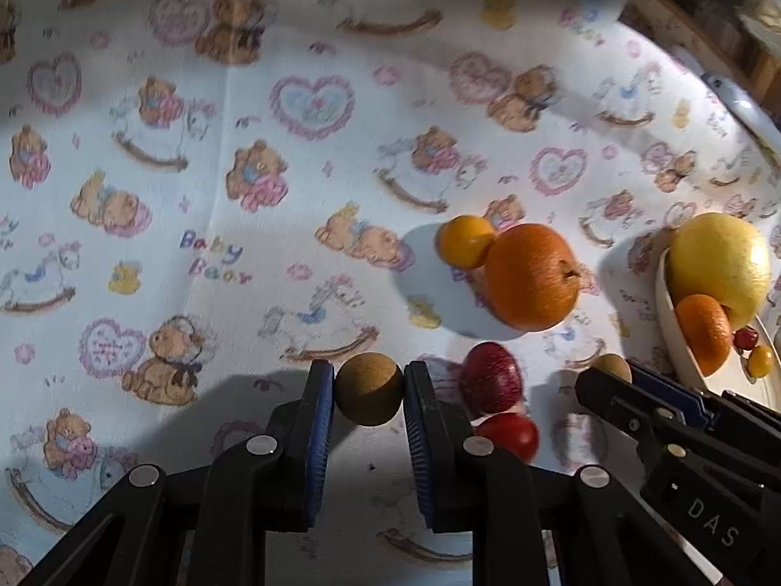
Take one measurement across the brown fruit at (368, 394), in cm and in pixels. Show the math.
Actual size ≈ 2.3 cm
Opposite edges: (368, 352), (368, 427)
Size in the image = 427 - 352 = 75 px
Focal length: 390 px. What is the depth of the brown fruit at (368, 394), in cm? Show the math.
Depth = focal length * actual size / size in the image = 390 * 2.3 / 75 = 12.0 cm
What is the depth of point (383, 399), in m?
0.109
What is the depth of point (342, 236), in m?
0.188
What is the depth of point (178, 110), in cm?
15.1
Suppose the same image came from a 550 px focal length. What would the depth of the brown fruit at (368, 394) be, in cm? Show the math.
Depth = focal length * actual size / size in the image = 550 * 2.3 / 75 = 16.9 cm
